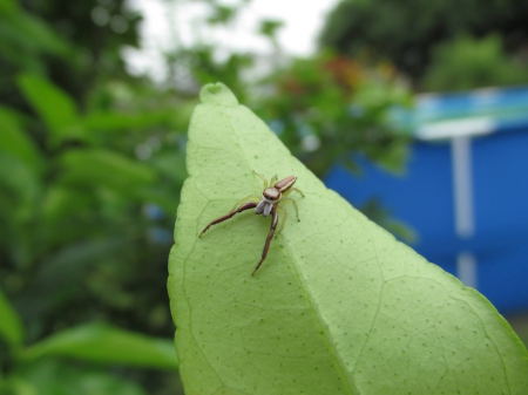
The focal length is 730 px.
From where the picture was taken, the green leaf @ x=107, y=347 is about 13.3 inches away.
